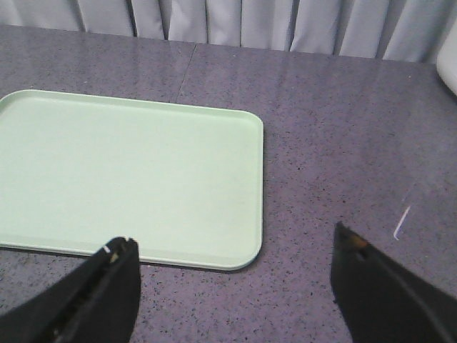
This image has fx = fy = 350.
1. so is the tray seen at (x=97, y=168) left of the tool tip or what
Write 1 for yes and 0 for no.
1
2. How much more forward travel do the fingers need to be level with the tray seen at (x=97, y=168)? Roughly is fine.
30 cm
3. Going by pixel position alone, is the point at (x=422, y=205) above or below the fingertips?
above
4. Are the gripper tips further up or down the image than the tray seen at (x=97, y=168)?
down
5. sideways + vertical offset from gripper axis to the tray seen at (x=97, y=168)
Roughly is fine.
16 cm to the left / 8 cm down
